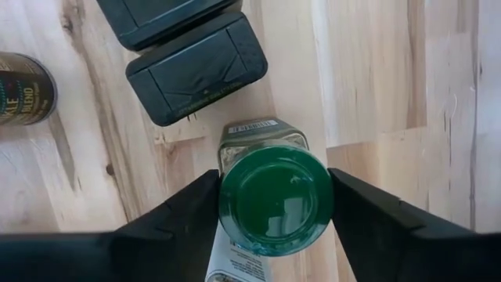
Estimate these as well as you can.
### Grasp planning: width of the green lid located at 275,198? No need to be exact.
~4 cm

